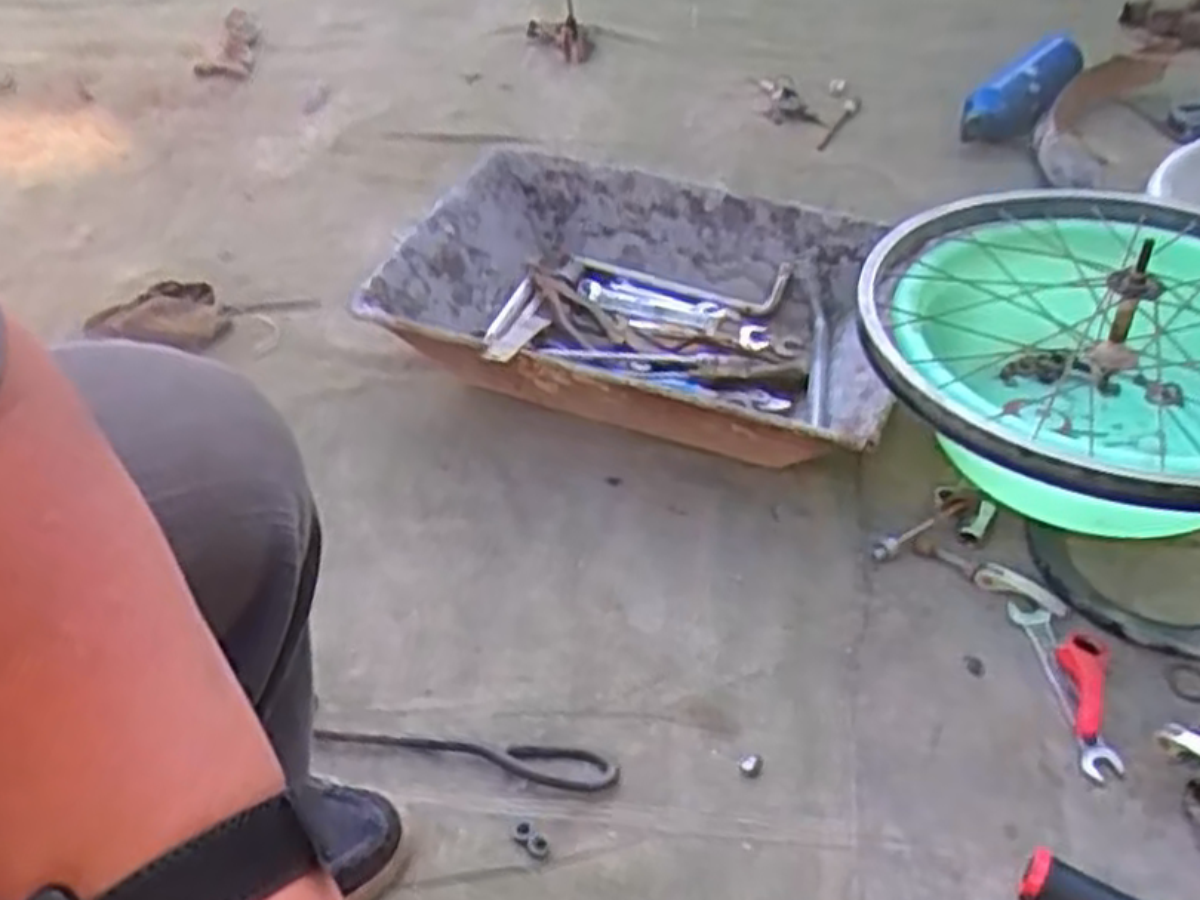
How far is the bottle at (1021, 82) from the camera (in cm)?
122.5
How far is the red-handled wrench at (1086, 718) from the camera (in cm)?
77.5
